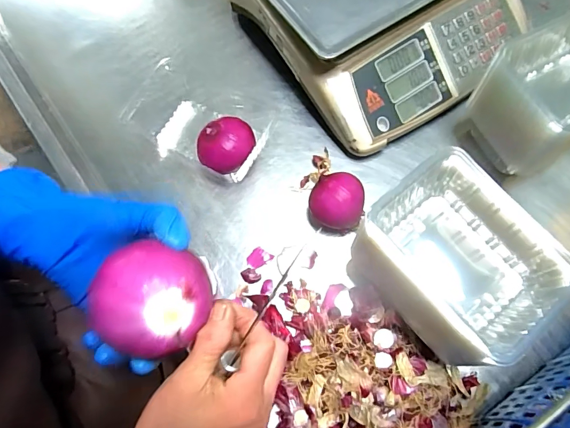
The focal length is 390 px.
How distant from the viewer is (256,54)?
62.5 centimetres

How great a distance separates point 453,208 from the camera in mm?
407

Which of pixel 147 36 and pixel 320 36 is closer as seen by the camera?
pixel 320 36

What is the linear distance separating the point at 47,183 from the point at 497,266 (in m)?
0.413

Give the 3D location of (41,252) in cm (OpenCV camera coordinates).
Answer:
(-17.0, 2.8, 29.1)

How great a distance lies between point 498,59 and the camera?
0.447 meters

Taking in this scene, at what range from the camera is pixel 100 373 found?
31.0 centimetres

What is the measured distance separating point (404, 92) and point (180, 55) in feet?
1.100

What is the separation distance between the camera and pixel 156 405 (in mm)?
247

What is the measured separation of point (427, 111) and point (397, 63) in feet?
0.256

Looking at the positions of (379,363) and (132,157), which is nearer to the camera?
(379,363)

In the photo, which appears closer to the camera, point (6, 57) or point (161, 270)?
point (161, 270)

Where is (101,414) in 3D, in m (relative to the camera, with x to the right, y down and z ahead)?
(-0.138, 0.153, 0.298)

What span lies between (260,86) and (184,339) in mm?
435

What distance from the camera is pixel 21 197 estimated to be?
0.292 meters

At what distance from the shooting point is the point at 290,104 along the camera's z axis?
58.4 centimetres

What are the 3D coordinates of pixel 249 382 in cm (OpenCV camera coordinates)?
(-2.2, 10.7, 24.2)

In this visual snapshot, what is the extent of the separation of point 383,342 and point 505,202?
19.8cm

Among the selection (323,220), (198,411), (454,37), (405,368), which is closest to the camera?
(198,411)

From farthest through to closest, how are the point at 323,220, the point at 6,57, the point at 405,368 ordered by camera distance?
the point at 6,57 → the point at 323,220 → the point at 405,368

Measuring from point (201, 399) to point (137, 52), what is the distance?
0.549 m

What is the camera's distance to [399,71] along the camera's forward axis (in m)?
0.530

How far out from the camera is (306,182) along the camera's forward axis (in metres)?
0.529
